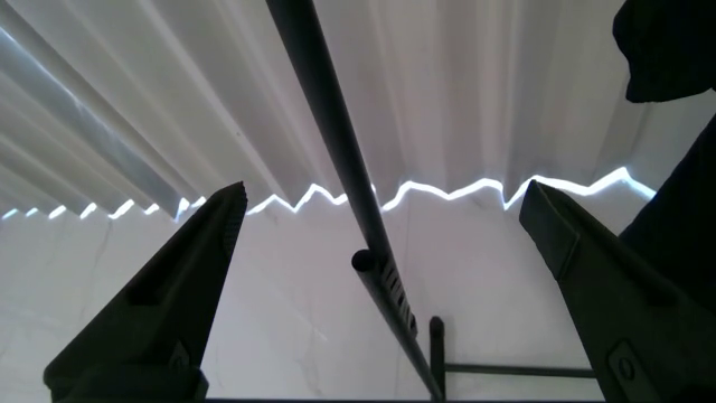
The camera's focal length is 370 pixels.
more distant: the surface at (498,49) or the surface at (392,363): The surface at (392,363).
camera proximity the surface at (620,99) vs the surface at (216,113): The surface at (620,99).
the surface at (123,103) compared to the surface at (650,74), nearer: The surface at (650,74).
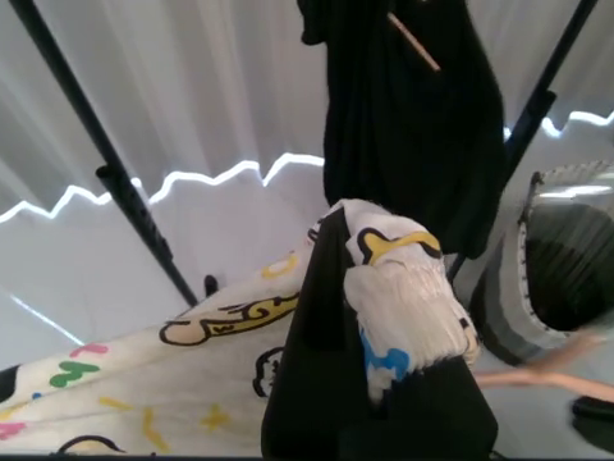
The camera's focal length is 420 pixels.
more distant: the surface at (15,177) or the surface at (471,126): The surface at (15,177).
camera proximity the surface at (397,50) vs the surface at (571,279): The surface at (397,50).
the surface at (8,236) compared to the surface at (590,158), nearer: The surface at (8,236).
